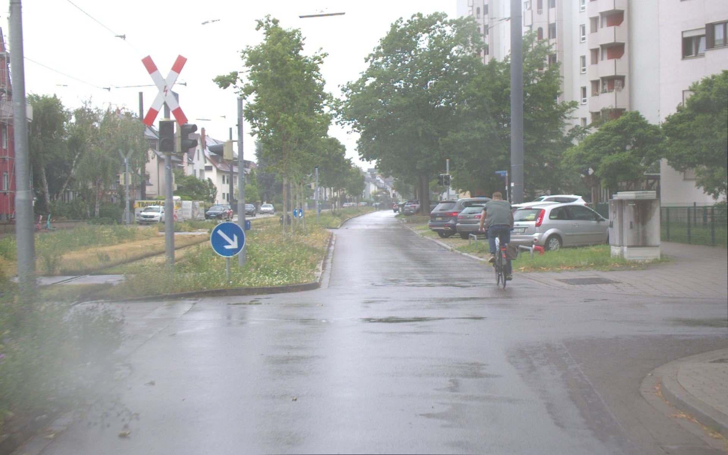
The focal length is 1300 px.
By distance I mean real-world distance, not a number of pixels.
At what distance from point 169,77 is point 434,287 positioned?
19.6 feet

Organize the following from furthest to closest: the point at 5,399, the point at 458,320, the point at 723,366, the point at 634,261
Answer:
the point at 634,261, the point at 458,320, the point at 723,366, the point at 5,399

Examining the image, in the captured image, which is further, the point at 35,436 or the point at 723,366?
the point at 723,366

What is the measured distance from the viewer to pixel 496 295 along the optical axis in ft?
69.6

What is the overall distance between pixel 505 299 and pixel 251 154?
8461 mm

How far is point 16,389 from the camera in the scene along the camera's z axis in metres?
8.17

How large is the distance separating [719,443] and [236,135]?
590 inches

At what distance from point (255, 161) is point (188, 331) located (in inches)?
220

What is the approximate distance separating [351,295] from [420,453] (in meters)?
13.2

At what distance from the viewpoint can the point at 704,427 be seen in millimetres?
9181

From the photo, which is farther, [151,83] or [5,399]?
[151,83]

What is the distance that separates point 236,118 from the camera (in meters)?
22.6

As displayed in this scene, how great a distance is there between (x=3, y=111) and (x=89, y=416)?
2796 inches

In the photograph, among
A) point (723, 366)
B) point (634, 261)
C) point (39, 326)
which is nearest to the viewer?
point (39, 326)

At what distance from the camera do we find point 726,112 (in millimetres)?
36502

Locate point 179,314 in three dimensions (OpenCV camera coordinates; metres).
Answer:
(-3.14, 1.56, 22.38)

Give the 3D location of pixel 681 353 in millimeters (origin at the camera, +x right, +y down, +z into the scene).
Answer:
(3254, 1318, 13221)

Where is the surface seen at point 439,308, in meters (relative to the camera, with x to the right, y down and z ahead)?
(1.12, 1.22, 18.66)

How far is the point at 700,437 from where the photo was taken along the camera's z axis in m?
8.97

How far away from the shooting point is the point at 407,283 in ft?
80.6

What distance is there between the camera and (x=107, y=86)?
2241 cm

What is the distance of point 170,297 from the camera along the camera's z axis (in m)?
21.2

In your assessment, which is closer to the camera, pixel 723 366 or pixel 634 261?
pixel 723 366
